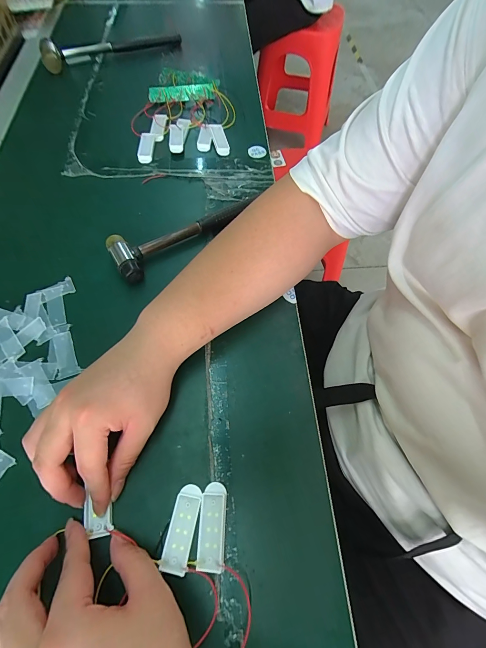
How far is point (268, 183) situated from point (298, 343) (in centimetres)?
24.9

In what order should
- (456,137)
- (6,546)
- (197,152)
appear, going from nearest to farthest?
(456,137)
(6,546)
(197,152)

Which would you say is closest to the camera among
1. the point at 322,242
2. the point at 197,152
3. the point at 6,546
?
the point at 6,546

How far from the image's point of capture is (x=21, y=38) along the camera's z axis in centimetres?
57.9

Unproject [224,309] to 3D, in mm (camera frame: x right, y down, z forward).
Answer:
(-17, -13, 279)

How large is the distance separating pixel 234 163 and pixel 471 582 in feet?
1.816

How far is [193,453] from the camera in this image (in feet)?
0.878

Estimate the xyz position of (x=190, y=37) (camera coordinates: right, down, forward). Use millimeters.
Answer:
(-110, -601, 638)

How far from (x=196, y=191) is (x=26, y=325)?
0.858 feet

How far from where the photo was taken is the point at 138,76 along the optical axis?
62.2 cm

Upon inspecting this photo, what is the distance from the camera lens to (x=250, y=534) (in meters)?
0.245

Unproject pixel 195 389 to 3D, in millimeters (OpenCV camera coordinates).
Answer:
(-46, 64, 294)

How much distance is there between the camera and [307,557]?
0.785 feet

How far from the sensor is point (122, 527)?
0.241 meters

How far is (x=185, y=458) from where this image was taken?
26.6 centimetres

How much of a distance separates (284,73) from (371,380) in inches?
77.29

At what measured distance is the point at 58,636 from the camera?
160 mm

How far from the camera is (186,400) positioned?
0.951 feet

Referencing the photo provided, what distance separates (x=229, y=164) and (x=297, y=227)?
21.6cm

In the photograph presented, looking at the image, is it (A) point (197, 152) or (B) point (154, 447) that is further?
(A) point (197, 152)

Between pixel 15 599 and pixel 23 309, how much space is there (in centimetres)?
24.7

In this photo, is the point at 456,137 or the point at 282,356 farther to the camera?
the point at 282,356

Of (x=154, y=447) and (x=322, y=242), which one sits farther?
(x=322, y=242)
